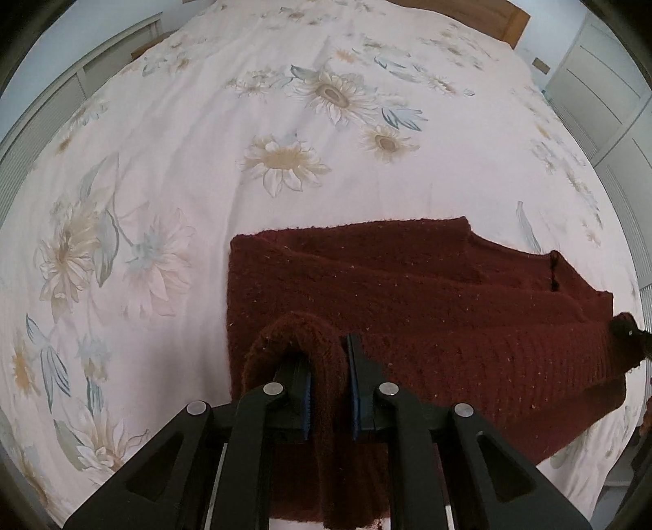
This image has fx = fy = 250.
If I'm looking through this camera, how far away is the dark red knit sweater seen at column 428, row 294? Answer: About 6 inches.
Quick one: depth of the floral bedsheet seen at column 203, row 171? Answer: About 8 inches.
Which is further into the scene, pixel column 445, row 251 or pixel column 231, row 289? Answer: Pixel column 445, row 251.
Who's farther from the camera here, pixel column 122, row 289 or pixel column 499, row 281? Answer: Pixel column 499, row 281.
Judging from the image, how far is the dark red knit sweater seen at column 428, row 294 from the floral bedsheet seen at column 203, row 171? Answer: About 9 inches.
